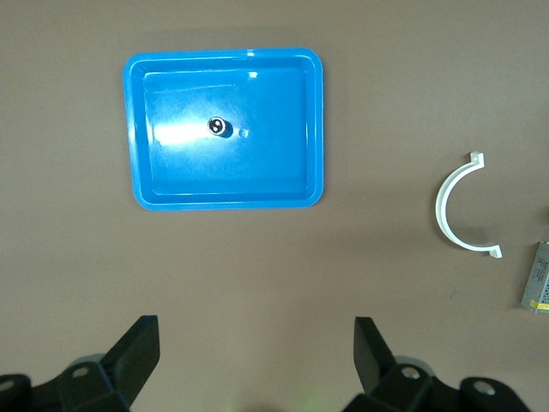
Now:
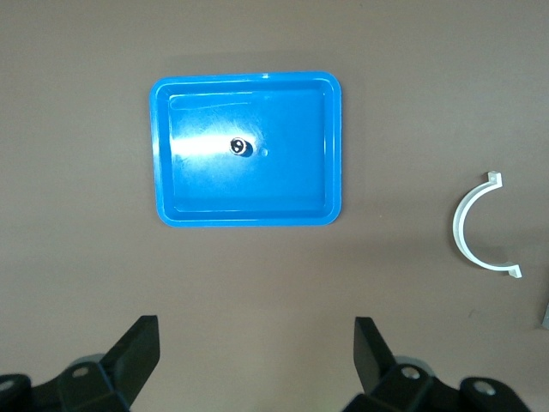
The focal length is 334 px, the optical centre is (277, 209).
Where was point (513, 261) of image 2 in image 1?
[494, 241]
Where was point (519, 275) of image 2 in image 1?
[499, 256]
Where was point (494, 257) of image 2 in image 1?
[475, 237]
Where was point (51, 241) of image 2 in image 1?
[22, 227]
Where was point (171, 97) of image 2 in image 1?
[146, 74]
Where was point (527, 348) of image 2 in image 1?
[506, 327]
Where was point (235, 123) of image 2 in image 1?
[214, 102]
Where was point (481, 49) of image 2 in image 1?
[465, 26]
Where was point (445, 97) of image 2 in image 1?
[428, 76]
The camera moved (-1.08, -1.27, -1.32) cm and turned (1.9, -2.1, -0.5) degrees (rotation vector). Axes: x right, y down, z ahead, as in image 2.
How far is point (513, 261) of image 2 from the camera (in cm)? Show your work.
In image 1: (494, 241)
Lens distortion: small
Without the rotation = (494, 241) rotated by (-1.9, 2.1, 0.5) degrees = (512, 255)
Parallax in y = 255 - 261 = -6 px, too small to triangulate
Estimated depth ~ 61.6 cm
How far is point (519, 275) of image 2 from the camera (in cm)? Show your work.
In image 1: (499, 256)
Lens distortion: small
Without the rotation = (499, 256) rotated by (-1.9, 2.1, 0.5) degrees = (518, 271)
Parallax in y = 271 - 275 = -4 px, too small to triangulate
Estimated depth ~ 59.9 cm
